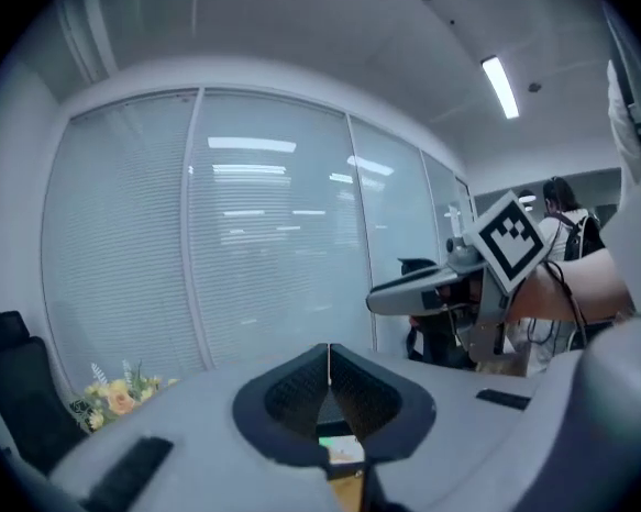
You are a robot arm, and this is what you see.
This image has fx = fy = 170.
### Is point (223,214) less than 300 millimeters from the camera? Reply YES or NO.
NO

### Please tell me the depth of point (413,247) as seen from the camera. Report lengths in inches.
Roughly 55 inches

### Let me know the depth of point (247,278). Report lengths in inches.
Roughly 32 inches

